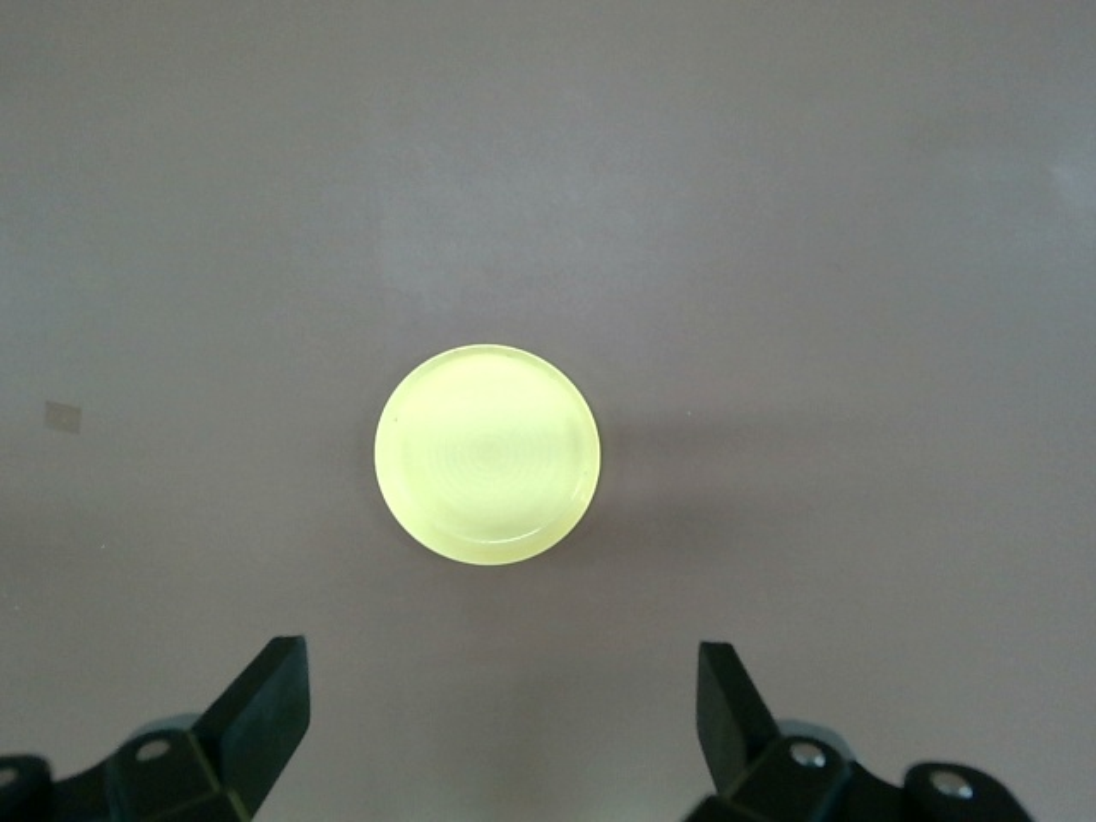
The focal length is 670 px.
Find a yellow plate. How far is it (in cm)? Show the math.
Pixel: (485, 449)
Edges: (375, 454), (598, 454)
Size in the image = 598 - 375 = 223 px
Physical size ~ 18.6 cm
Depth = focal length * physical size / size in the image = 670 * 18.6 / 223 = 55.9 cm
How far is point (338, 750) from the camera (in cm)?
60.2
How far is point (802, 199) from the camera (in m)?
0.535
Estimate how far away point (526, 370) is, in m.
0.548
